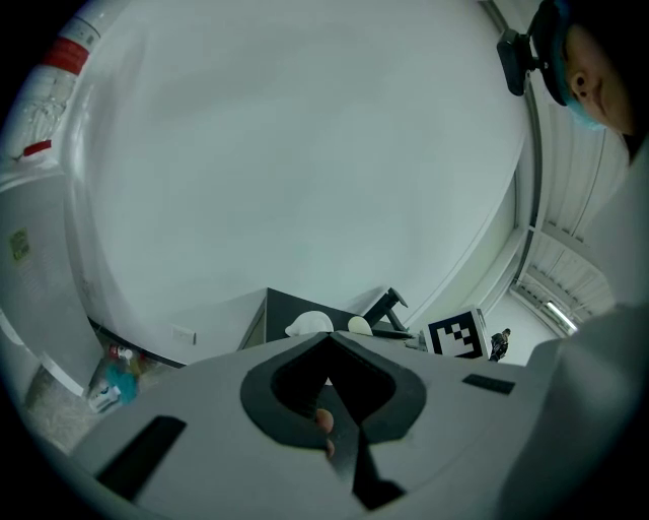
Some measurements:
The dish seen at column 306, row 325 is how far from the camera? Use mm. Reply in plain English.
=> Along the camera's viewing axis, the dish seen at column 306, row 325 is 303 mm out.
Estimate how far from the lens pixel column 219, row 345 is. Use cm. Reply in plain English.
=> The depth of pixel column 219, row 345 is 47.9 cm.
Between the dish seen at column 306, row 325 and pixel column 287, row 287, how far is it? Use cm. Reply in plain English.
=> The actual distance between pixel column 287, row 287 and the dish seen at column 306, row 325 is close to 16.0 cm.
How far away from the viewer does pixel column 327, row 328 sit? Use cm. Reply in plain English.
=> Pixel column 327, row 328 sits 32.6 cm from the camera.
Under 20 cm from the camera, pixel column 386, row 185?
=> Nope
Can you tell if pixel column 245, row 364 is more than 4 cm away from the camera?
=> Yep
